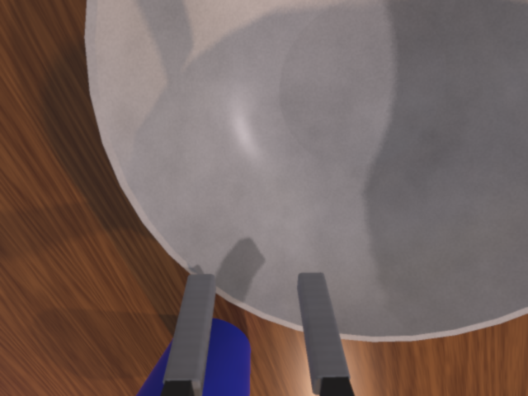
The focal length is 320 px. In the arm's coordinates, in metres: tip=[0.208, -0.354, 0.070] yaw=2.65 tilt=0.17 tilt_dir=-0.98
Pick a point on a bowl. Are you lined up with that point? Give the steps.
Bowl: at (327, 152)
Going straight down, the gripper lands at: (266, 233)
Error right in the image ≈ 0.027 m
Error up in the image ≈ 0.034 m
Image right, in the arm's axes = (cos(yaw), sin(yaw)) = (cos(2.65), sin(2.65)) = (-0.882, 0.472)
Image up, in the arm's axes = (-sin(yaw), cos(yaw)) = (-0.472, -0.882)
Move = error right × image right + error up × image up = 0.027 × (-0.882, 0.472) + 0.034 × (-0.472, -0.882) = (-0.040, -0.017) m
New position = tip + move = (0.208, -0.354) + (-0.040, -0.017) = (0.168, -0.371) m
Length of the move = √((-0.040)² + (-0.017)²) = 0.043 m
Lined up (within 0.02 m)? 0.043 ≥ 0.02, so no
